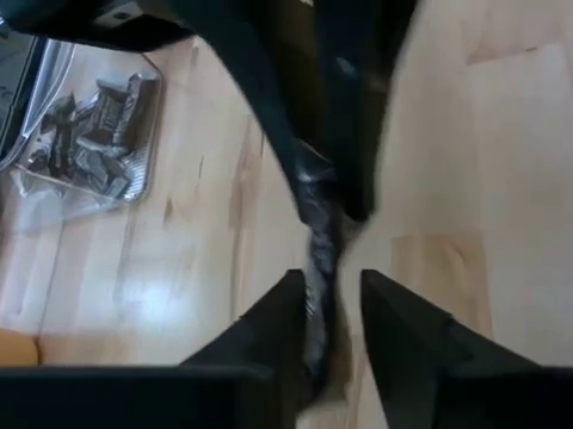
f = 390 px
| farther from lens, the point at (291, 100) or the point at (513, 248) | point at (513, 248) |
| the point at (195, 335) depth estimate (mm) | 244 |
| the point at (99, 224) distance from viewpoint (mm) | 336 |
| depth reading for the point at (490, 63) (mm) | 198 |
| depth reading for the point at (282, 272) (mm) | 225 |
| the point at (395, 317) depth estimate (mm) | 76 |
